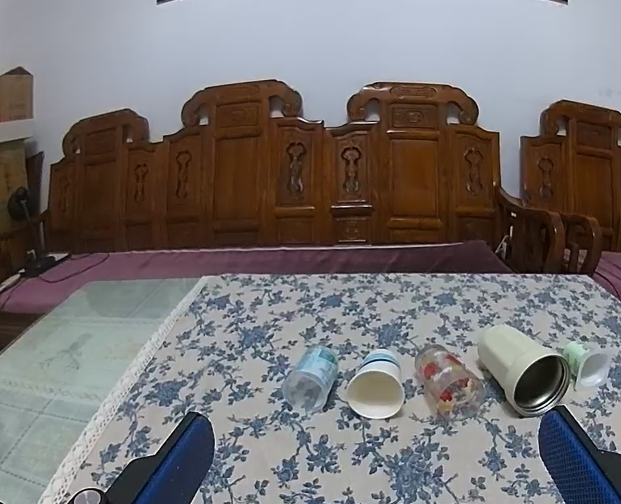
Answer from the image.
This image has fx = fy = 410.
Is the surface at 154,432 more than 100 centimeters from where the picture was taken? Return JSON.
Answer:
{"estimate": false}
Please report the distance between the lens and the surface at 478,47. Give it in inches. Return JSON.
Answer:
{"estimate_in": 56.2}
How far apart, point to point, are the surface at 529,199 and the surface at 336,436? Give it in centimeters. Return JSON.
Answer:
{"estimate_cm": 143.0}
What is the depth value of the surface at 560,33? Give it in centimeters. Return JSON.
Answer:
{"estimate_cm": 133.6}
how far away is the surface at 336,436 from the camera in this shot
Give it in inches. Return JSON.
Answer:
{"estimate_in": 17.4}
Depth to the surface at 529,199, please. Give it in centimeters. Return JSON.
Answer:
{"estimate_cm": 148.4}
